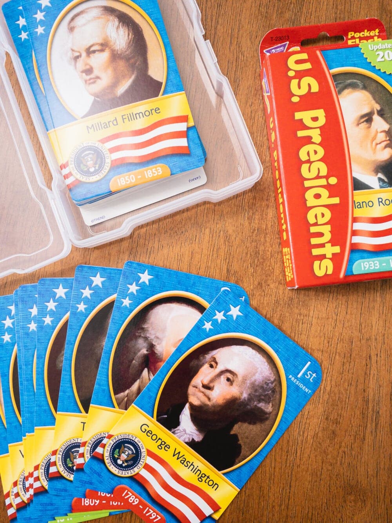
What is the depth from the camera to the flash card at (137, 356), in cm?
28.4
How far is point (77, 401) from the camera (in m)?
0.289
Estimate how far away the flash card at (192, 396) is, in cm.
27.7
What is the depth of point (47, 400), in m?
0.295
